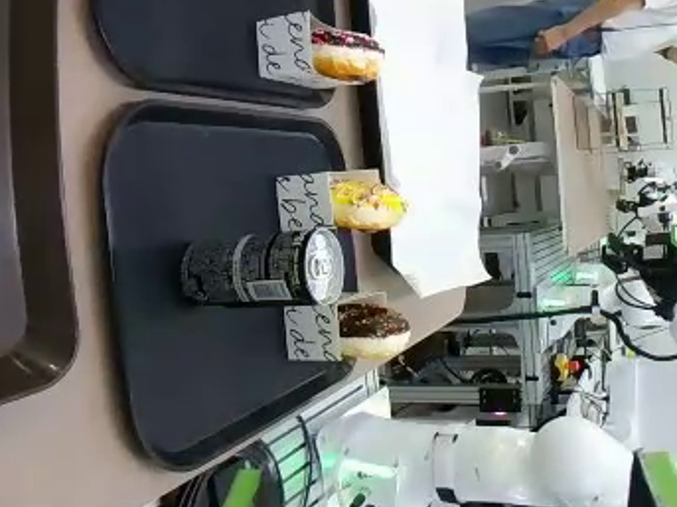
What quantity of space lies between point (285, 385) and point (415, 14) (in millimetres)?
493

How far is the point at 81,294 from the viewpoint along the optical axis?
43.3cm

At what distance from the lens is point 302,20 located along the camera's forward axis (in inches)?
23.04

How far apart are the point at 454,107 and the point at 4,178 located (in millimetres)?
702

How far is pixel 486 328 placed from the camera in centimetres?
270.0

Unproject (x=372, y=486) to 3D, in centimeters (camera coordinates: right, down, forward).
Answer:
(4.6, 35.5, 105.3)

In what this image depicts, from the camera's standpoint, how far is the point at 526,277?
2798 mm

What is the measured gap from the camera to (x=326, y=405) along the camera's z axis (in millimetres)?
985

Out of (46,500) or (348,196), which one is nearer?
(46,500)

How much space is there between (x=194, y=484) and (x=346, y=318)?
0.839 ft

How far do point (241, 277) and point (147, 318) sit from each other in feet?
0.24

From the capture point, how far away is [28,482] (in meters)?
0.38

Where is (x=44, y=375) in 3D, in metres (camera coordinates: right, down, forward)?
(-0.170, 0.069, 0.383)

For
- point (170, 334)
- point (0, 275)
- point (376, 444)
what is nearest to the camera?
point (0, 275)

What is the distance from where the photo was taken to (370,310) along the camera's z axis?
642 millimetres

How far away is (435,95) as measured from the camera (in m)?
0.91

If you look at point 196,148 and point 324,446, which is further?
point 324,446

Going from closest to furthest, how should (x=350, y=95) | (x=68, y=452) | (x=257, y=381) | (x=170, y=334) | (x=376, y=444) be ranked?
1. (x=68, y=452)
2. (x=170, y=334)
3. (x=257, y=381)
4. (x=350, y=95)
5. (x=376, y=444)

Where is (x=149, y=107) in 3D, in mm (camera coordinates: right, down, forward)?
(-135, -102, 488)

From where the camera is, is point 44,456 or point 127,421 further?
point 127,421

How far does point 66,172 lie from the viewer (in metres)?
0.42

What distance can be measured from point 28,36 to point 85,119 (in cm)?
7.4

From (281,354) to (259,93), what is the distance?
23.0 cm
